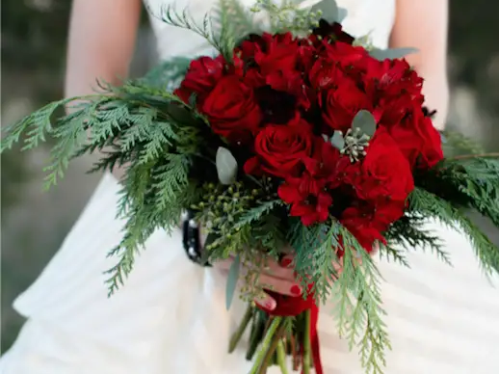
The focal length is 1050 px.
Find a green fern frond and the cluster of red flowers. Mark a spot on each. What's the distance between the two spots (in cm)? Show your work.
Green fern frond: pixel (360, 307), depth ≈ 98.0 cm
Cluster of red flowers: pixel (306, 120), depth ≈ 101.9 cm
Difference in the image plane ≈ 18.8 cm
Depth difference = 101.9 − 98.0 = 3.9 cm
Total distance = √(difference in the image plane² + depth difference²) = √(18.8² + 3.9²) = 19.2 cm
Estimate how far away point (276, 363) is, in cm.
119.4
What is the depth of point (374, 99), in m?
1.012
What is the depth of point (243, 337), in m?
1.236
